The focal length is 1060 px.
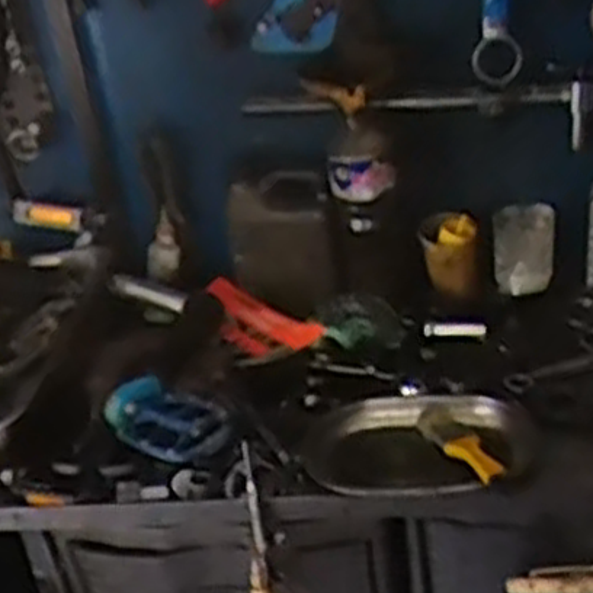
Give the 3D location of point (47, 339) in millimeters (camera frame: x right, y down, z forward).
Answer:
(-265, 46, 1145)

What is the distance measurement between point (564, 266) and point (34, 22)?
2.210 feet

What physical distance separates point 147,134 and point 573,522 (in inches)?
26.16

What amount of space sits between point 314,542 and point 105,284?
48.8cm

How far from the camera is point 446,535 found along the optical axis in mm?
1020

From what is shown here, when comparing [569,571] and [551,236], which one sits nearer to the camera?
[569,571]

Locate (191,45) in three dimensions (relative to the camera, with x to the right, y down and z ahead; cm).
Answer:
(-11.6, -27.8, 119.6)

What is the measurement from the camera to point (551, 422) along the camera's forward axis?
1.042m

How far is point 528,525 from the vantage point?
986 mm

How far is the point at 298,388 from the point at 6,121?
0.471m

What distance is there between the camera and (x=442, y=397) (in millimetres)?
1069

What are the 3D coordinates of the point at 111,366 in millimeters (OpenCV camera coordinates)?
(-195, 75, 1125)

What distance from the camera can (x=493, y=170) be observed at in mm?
1234

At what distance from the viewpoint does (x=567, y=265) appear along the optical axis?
1254 mm

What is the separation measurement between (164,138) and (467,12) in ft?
1.248

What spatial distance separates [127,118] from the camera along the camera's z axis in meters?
1.266

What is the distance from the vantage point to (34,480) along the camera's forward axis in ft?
3.447

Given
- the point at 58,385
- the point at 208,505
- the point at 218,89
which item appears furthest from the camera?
the point at 218,89

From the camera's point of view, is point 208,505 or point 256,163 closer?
point 208,505

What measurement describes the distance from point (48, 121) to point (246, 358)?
0.364 m

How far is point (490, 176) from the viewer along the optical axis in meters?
1.227

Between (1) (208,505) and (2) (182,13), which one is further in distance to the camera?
(2) (182,13)

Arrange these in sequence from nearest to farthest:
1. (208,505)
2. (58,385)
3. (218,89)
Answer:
(208,505) → (58,385) → (218,89)
